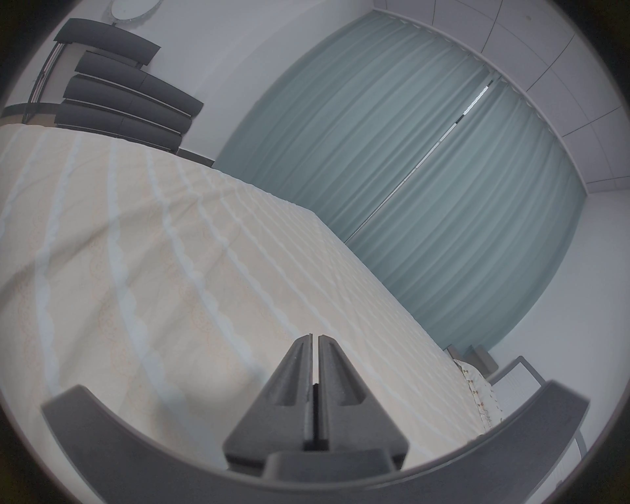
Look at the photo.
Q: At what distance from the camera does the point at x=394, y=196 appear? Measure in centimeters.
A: 113.8
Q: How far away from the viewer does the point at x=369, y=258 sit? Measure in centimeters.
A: 124.2
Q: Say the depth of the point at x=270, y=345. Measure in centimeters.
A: 16.5
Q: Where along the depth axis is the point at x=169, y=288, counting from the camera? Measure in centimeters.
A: 12.6
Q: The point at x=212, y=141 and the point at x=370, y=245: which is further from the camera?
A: point at x=212, y=141
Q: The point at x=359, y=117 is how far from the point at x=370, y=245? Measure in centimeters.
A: 103.3
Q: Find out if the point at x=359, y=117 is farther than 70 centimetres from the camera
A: yes
